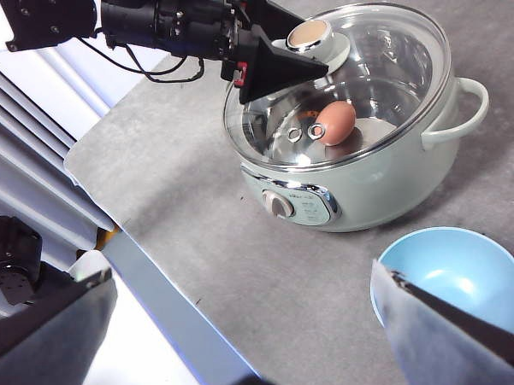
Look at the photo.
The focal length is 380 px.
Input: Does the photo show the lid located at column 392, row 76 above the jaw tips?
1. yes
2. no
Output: 1. yes
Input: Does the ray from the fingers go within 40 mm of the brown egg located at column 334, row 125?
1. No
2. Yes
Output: 1. No
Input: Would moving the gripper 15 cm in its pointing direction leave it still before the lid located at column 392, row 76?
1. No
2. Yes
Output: 2. Yes
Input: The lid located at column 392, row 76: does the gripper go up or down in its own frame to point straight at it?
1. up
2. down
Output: 1. up
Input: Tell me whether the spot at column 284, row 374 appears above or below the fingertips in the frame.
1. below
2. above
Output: 1. below
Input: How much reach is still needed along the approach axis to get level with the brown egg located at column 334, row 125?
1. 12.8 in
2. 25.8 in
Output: 1. 12.8 in
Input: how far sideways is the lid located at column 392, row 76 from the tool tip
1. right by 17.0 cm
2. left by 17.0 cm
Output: 1. right by 17.0 cm
